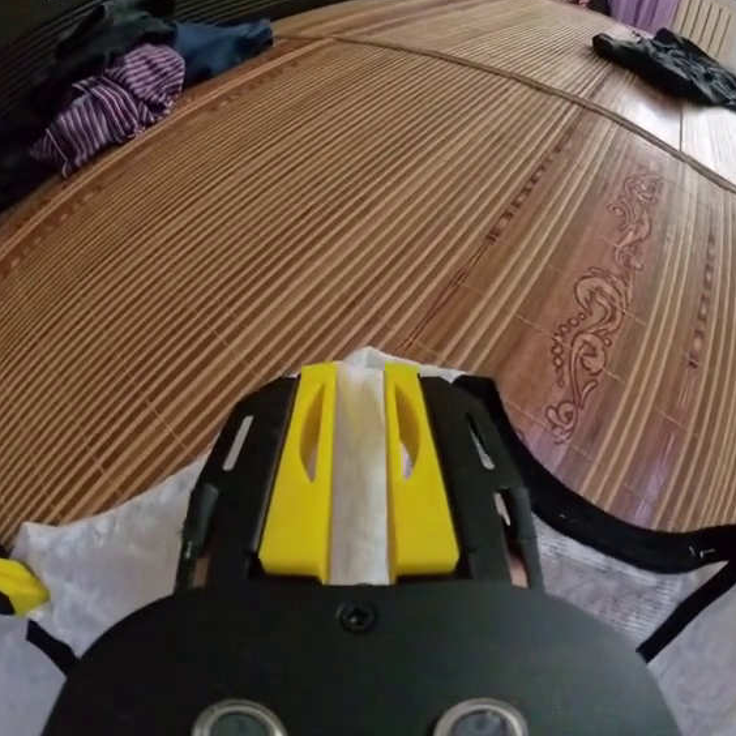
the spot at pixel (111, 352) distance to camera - 292 mm
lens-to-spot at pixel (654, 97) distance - 448 mm
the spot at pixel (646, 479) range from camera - 220 mm
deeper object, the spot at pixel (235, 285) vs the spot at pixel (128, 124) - the spot at pixel (128, 124)
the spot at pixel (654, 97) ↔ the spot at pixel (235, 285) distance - 815 mm
